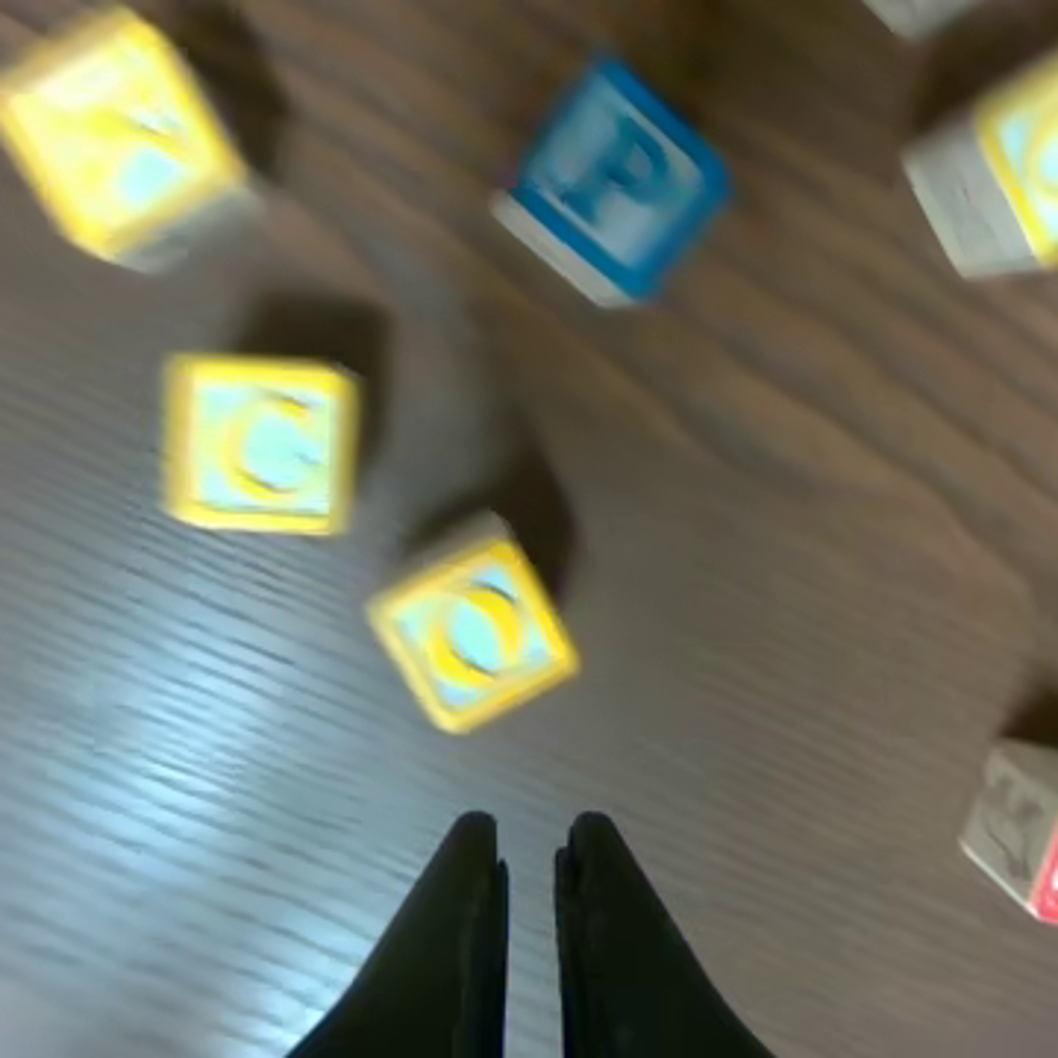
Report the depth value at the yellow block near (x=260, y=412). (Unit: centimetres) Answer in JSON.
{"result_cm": 17.1}
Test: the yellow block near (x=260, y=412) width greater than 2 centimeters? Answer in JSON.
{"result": true}
